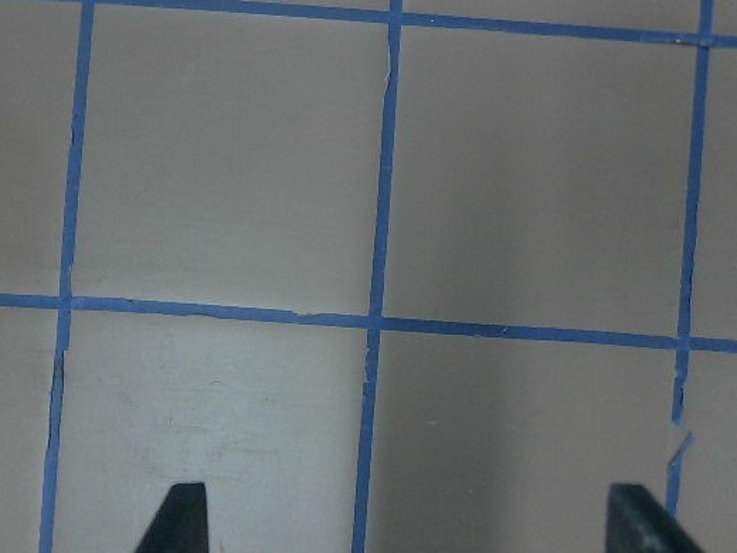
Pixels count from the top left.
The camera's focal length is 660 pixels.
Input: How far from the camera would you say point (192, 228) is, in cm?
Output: 50.8
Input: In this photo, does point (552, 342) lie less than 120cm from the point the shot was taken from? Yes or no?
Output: yes
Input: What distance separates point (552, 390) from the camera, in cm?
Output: 51.8
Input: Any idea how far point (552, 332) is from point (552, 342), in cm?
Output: 0.8
